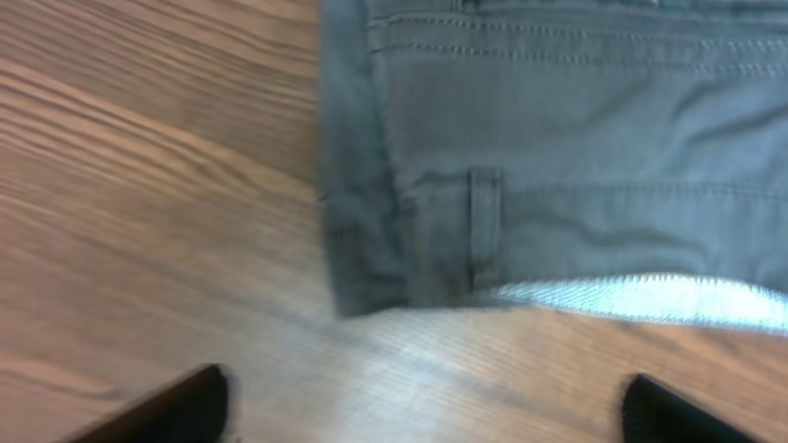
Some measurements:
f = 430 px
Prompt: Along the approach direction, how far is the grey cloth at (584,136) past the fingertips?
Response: 12.2 centimetres

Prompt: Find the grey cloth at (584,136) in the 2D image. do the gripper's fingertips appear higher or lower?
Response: Lower

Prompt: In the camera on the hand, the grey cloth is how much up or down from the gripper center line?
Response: 2.7 centimetres up

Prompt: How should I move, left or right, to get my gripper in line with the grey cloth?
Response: Right

